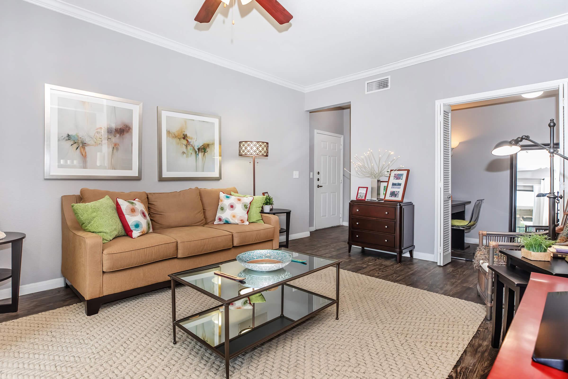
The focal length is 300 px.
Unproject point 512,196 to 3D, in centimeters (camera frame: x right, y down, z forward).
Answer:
(355, 11, 466)

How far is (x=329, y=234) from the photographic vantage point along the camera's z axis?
5.67m

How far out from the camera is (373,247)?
4141 mm

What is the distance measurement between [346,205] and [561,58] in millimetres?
4364

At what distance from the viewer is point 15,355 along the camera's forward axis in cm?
182

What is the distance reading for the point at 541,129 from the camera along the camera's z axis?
176 inches

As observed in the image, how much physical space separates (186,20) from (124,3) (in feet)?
1.89

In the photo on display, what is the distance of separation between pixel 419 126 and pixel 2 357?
4.62m

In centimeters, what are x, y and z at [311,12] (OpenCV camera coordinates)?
(27, -176, 298)

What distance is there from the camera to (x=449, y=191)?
4.05 metres

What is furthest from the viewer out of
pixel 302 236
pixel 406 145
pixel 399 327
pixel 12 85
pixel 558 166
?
pixel 302 236

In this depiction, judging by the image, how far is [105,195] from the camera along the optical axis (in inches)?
116

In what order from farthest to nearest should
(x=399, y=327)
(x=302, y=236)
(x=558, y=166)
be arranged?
(x=302, y=236) > (x=558, y=166) > (x=399, y=327)

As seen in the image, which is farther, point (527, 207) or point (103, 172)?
point (527, 207)

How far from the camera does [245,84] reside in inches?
179

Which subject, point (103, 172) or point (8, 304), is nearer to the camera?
point (8, 304)

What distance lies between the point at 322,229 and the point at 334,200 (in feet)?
2.58

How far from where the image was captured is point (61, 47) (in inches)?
114

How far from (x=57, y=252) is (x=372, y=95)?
174 inches

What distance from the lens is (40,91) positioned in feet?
9.19

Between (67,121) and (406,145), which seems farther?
(406,145)

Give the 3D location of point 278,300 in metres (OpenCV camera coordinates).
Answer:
(-0.04, 0.84, 2.28)

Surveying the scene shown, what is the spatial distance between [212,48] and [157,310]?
3140 millimetres
